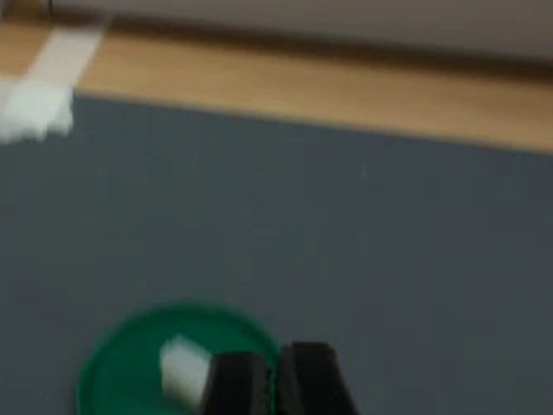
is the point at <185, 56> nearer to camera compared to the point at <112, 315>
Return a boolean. False
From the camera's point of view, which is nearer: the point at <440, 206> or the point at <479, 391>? The point at <479, 391>.
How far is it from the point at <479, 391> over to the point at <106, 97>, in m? 0.261 m.
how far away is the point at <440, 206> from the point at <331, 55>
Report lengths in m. 0.131 m.
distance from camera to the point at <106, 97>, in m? 0.557 m.
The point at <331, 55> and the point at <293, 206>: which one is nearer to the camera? The point at <293, 206>.
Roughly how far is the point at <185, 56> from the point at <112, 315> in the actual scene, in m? 0.192 m.
